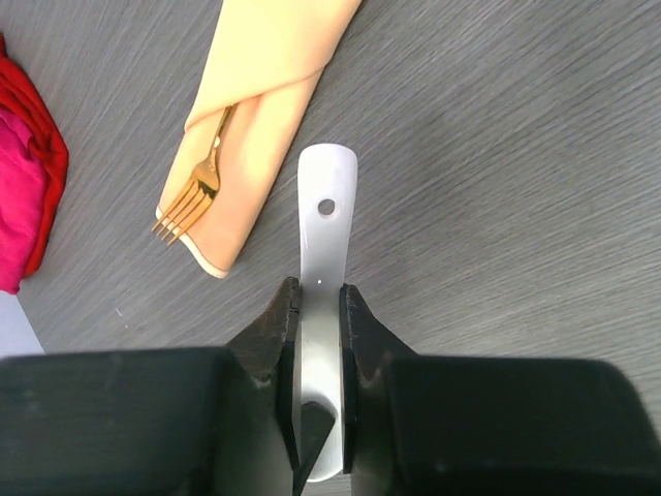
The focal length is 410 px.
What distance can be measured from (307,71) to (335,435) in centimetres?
19.1

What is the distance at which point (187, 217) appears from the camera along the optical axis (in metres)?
0.309

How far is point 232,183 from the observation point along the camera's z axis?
0.929 ft

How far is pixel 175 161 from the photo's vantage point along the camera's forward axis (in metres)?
0.308

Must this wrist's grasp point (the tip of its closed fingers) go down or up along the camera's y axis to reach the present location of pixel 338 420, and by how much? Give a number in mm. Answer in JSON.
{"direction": "down", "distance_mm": 54}

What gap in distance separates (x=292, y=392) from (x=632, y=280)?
0.178 metres

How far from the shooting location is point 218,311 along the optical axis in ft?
1.133

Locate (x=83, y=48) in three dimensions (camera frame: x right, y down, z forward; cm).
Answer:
(-22.2, -17.8, 35.7)

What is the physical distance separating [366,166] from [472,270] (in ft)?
0.280

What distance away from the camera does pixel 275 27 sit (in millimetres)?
230

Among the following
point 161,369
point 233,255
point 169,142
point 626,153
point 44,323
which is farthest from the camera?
point 44,323

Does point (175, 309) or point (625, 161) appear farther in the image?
point (175, 309)

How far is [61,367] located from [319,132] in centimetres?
23.3

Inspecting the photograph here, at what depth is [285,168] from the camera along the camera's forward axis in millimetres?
273

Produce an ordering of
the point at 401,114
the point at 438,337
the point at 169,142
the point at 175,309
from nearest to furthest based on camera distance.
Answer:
the point at 401,114 → the point at 438,337 → the point at 169,142 → the point at 175,309

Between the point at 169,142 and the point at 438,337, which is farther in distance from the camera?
the point at 169,142

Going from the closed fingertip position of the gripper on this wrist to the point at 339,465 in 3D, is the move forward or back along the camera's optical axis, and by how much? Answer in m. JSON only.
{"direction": "forward", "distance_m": 0.023}

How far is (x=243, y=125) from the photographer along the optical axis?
0.266m

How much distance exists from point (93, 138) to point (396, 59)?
0.309 metres

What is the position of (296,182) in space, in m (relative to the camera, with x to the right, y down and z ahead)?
(-0.023, -0.042, 0.264)

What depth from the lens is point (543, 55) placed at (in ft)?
0.597

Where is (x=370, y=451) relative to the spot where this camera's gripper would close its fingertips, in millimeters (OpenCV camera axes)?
(9, 13, -88)

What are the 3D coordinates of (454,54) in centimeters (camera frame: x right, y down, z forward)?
(6.2, -9.7, 20.1)

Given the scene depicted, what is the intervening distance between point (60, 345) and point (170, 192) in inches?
14.49

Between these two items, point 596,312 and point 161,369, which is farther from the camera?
point 596,312

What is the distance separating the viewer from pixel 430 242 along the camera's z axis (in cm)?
23.2

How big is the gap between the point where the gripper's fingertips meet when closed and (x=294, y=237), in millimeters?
137
